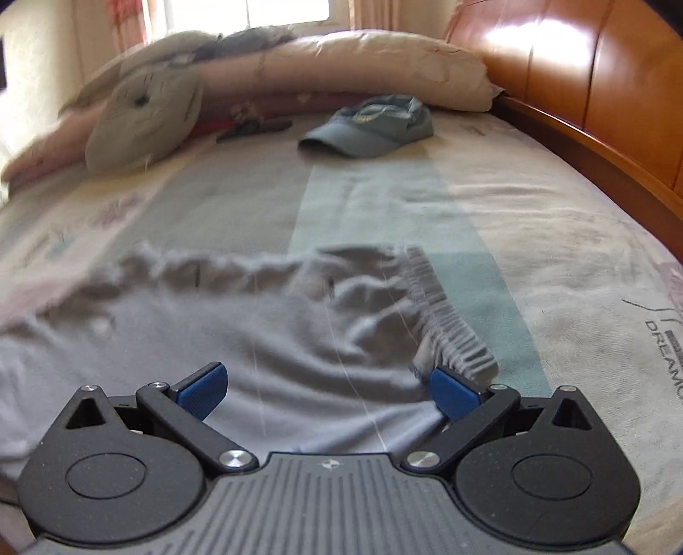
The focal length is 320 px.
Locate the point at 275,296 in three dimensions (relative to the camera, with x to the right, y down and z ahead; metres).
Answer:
(-0.039, 0.002, 0.219)

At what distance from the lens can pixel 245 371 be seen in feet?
0.60

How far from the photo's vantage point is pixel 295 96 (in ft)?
2.26

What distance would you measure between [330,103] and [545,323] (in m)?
0.73

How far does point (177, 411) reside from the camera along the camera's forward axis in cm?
7.2

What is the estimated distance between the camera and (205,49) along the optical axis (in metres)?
0.62

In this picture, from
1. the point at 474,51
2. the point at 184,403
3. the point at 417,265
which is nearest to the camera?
the point at 184,403

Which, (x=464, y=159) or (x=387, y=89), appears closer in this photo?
(x=464, y=159)

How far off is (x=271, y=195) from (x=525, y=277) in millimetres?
287

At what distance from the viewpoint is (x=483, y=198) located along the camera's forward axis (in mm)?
331

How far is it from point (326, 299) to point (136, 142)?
60.6 cm

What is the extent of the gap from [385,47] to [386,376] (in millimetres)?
817

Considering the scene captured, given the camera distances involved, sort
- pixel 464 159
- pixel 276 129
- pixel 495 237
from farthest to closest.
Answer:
pixel 276 129 > pixel 464 159 > pixel 495 237

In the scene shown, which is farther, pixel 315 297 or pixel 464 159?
pixel 464 159

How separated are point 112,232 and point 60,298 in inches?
6.17

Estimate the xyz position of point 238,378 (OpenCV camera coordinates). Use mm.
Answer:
(-55, 50, 178)

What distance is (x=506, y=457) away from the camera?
0.173 feet

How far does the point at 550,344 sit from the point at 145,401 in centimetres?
21.7

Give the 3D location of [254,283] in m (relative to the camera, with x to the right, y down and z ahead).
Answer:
(-0.057, -0.008, 0.229)

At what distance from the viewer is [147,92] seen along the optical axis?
566 mm

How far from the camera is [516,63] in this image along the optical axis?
1.937ft

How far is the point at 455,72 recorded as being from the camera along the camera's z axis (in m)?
0.61

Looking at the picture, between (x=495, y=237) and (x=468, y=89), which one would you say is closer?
(x=495, y=237)
